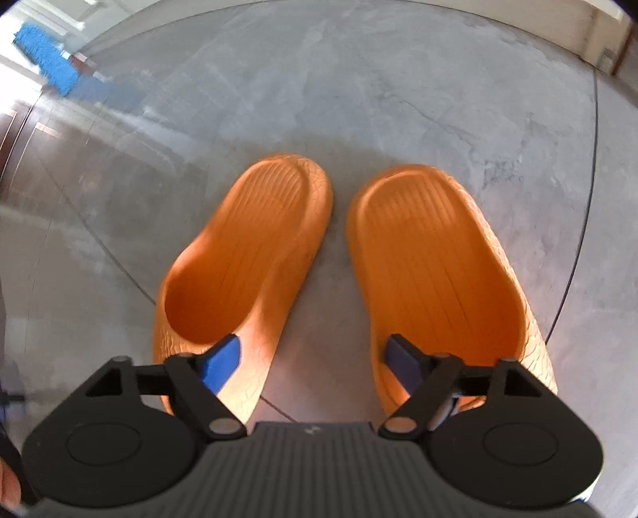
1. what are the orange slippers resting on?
the grey tiled floor
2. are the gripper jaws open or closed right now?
open
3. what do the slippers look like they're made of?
moulded foam or rubber
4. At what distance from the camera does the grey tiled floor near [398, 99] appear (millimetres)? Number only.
226
